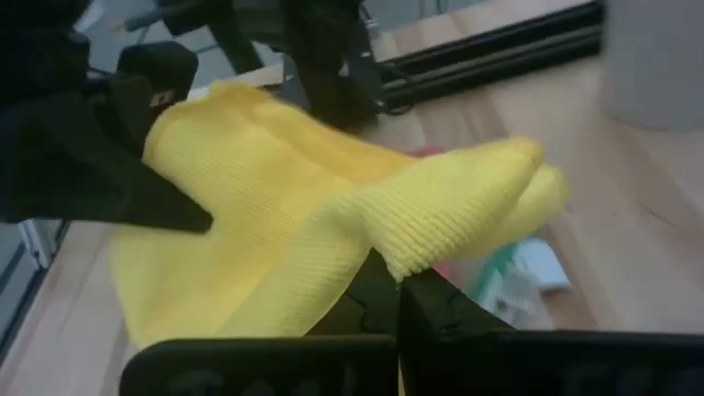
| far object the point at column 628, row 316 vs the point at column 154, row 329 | point at column 628, row 316 |
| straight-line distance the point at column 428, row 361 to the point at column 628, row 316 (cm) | 25 |
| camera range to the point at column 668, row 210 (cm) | 27 |
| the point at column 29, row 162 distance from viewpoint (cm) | 14 |
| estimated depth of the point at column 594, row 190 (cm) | 30 |
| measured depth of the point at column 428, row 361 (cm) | 7 |
